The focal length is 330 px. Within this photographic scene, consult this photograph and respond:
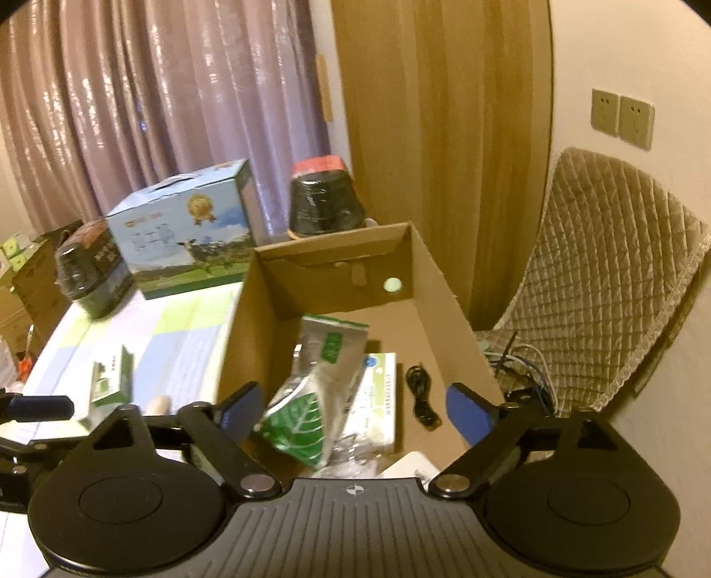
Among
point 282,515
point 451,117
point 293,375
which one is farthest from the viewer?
point 451,117

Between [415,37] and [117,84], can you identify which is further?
[117,84]

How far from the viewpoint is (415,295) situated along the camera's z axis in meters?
0.487

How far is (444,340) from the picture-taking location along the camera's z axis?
357mm

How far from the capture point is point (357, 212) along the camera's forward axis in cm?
51.4

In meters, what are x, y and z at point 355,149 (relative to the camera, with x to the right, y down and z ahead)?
(0.003, -0.331, 0.639)

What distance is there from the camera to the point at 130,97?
3.304 feet

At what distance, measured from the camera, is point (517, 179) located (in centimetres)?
72.0

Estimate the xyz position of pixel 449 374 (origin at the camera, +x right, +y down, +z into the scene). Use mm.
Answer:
(105, 73, 352)

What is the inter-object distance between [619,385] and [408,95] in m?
0.702

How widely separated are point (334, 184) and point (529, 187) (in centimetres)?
56.0

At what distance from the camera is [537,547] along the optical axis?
3.6 cm

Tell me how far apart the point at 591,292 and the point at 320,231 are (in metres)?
0.545

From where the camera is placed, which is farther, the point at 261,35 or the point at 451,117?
the point at 261,35

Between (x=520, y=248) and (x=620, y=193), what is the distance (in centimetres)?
42.2

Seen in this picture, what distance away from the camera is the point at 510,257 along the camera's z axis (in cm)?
87.4

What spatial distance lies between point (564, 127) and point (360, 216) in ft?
1.863

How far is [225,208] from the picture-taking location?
1.670ft

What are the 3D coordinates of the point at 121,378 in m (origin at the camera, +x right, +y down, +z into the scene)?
(-0.356, 0.108, 0.412)

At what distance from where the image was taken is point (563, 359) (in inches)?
25.58

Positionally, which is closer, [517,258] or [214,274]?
[214,274]

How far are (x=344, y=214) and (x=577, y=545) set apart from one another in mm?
503

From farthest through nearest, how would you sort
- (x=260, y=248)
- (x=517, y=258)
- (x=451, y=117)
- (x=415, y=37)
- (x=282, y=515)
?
1. (x=517, y=258)
2. (x=451, y=117)
3. (x=415, y=37)
4. (x=260, y=248)
5. (x=282, y=515)
